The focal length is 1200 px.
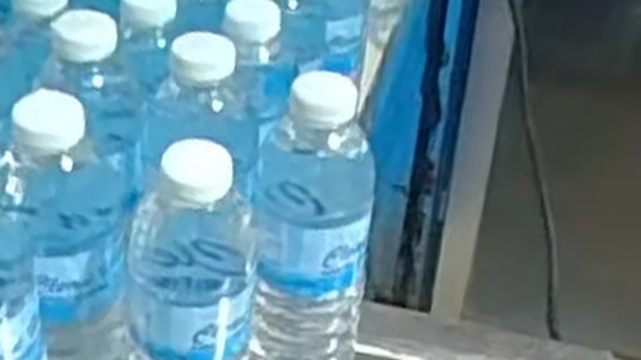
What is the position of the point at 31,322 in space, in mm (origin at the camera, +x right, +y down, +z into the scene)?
(-130, 64, 539)

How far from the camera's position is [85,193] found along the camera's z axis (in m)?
0.567

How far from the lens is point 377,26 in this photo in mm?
1058

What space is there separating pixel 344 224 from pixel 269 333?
7.4 cm

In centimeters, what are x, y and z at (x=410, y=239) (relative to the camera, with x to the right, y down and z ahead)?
(14.8, 9.7, 196.0)

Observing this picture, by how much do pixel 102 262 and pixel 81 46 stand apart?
10.6cm

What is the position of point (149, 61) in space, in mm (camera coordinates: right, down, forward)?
(-103, -71, 724)

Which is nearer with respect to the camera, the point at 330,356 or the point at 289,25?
the point at 330,356

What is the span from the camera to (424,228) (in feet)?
6.425

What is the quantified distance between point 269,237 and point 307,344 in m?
0.073

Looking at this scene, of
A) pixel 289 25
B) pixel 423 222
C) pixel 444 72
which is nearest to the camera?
pixel 289 25

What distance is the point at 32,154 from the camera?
53.7 cm

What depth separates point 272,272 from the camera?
1.955 feet

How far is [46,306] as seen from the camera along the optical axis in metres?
0.570

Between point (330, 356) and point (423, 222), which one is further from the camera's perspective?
point (423, 222)

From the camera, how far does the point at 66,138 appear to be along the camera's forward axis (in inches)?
21.28

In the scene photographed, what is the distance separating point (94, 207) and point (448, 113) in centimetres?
124.1

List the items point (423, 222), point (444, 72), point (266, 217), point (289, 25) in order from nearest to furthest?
1. point (266, 217)
2. point (289, 25)
3. point (444, 72)
4. point (423, 222)

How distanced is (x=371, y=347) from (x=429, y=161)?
1.134 metres

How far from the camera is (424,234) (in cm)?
196.5

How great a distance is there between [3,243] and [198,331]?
3.79 inches

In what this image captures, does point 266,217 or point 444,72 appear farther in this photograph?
point 444,72

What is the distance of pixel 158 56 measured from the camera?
2.365 ft
